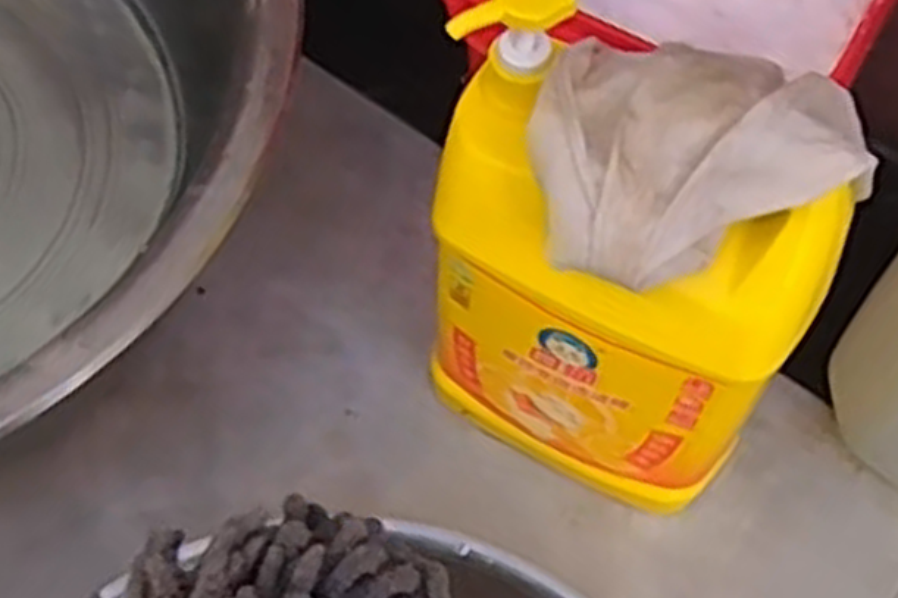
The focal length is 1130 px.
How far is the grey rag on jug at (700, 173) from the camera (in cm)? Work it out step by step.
Opposite edges: (530, 162), (876, 162)
True size ≈ 14.9 cm
Size in pixels = 876 - 530 = 346 px
Depth = focal length * true size / size in pixels = 1130 * 14.9 / 346 = 48.7 cm
